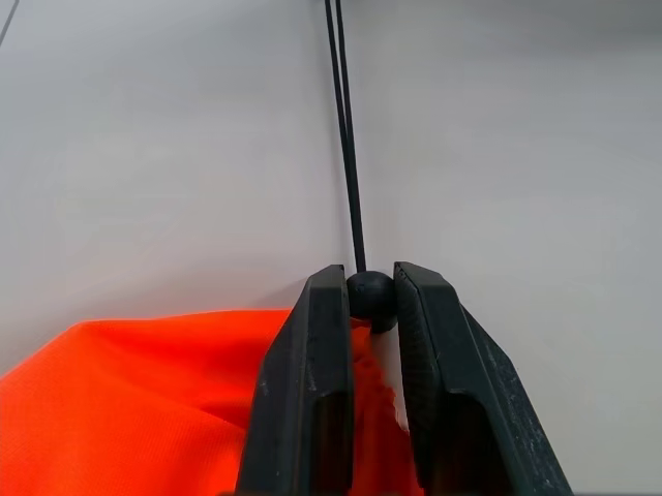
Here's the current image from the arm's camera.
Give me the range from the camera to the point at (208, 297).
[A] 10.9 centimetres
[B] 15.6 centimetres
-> A
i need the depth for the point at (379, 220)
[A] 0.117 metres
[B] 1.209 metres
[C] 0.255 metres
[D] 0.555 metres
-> A
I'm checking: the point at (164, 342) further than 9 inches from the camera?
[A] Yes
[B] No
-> B
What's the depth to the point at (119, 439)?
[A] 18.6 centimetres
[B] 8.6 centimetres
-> B
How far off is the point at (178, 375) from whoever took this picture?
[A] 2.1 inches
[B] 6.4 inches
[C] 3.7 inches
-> C
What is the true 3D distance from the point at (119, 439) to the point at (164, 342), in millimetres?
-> 22 millimetres.
